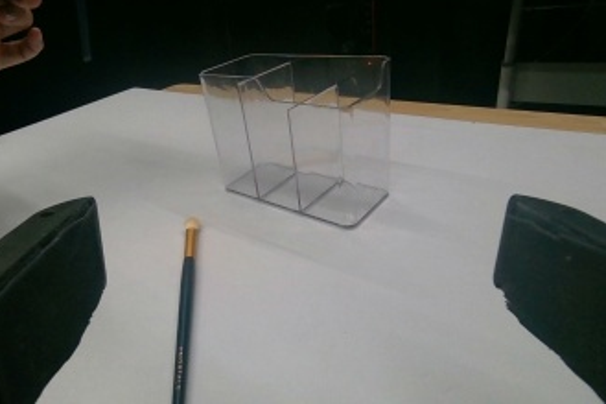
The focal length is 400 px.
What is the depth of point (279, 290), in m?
0.231
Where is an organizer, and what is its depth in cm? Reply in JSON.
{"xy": [297, 106], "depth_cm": 24.8}
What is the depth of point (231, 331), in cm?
21.0
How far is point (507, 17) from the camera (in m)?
1.439
